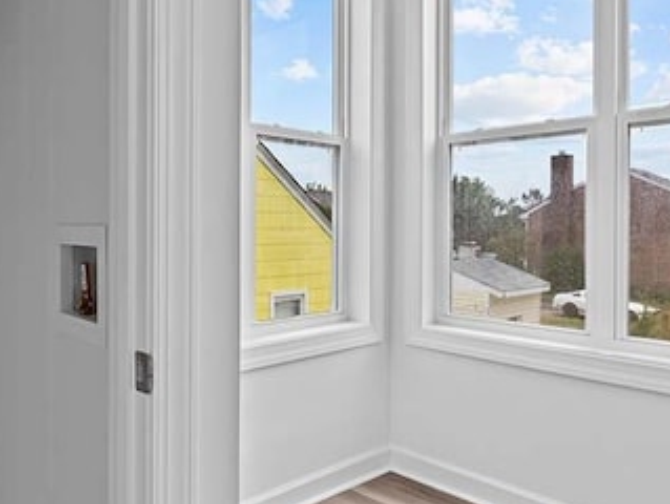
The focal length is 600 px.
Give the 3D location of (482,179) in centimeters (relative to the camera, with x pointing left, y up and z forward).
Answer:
(-62, 32, 290)

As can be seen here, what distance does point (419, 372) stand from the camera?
2935mm

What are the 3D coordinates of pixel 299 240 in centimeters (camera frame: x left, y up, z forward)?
(17, 5, 267)

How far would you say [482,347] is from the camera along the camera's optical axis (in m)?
2.73

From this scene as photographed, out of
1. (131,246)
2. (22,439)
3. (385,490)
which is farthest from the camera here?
(385,490)

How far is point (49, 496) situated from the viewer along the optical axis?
1.19 m

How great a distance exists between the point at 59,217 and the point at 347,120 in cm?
191

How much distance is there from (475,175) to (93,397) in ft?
7.28

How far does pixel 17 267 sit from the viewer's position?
4.33ft

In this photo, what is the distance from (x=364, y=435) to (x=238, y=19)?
89.3 inches

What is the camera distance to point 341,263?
290cm

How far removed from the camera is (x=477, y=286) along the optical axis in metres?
2.92

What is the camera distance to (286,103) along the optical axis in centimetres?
258

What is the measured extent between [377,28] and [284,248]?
1119 mm

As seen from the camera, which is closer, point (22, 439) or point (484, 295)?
point (22, 439)

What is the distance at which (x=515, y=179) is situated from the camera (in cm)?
282

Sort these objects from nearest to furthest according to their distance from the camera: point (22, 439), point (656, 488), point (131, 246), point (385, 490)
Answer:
1. point (131, 246)
2. point (22, 439)
3. point (656, 488)
4. point (385, 490)

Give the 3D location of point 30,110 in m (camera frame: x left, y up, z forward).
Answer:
(0.69, 0.33, 1.27)

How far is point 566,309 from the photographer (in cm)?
269

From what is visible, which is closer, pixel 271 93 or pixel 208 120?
pixel 208 120

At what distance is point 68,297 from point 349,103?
198 cm

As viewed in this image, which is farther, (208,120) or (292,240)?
(292,240)

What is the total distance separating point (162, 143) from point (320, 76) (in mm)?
1960
